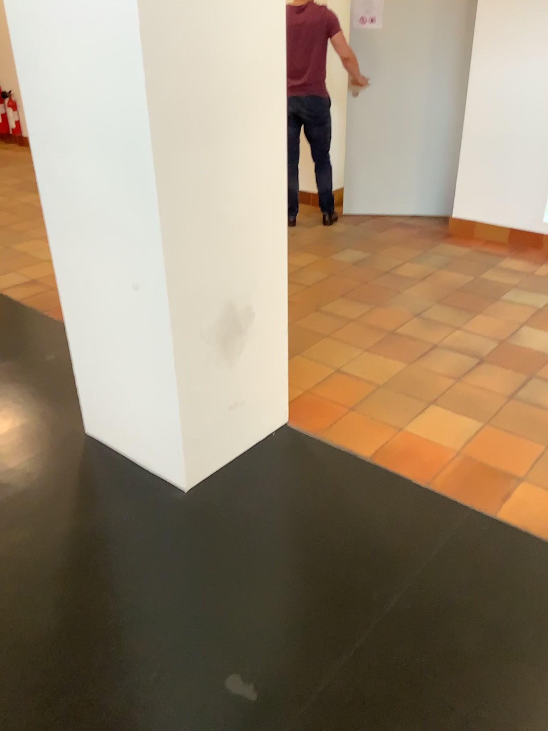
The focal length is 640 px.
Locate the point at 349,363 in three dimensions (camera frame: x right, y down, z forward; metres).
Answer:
(0.37, -0.01, 3.12)

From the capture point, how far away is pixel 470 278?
4.07 m

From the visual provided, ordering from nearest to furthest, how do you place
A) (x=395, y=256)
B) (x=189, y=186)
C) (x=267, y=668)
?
(x=267, y=668), (x=189, y=186), (x=395, y=256)

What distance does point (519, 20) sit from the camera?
405 centimetres

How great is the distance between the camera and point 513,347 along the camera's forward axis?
10.6ft

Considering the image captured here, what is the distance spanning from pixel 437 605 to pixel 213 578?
669 mm

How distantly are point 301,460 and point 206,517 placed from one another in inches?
18.1

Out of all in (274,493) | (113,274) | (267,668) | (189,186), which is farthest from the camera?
(274,493)

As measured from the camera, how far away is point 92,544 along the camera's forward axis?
82.7 inches

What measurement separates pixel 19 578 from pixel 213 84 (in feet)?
5.23

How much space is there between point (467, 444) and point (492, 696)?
108cm

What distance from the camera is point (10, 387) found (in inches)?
117

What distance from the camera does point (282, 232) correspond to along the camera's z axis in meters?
2.34

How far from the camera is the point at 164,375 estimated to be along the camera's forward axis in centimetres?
216

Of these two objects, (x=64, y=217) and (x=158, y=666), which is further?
(x=64, y=217)

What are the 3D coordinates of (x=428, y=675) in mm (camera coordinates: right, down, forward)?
(402, 806, 1679)

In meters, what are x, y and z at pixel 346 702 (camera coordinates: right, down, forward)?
(0.18, 0.84, 1.61)

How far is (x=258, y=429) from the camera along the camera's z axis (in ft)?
8.49

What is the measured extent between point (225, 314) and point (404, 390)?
1061 millimetres

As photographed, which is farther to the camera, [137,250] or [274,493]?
[274,493]

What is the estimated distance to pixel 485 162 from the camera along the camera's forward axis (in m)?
4.53

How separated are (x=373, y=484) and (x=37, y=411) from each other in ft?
4.84

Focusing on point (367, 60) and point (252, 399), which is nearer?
point (252, 399)
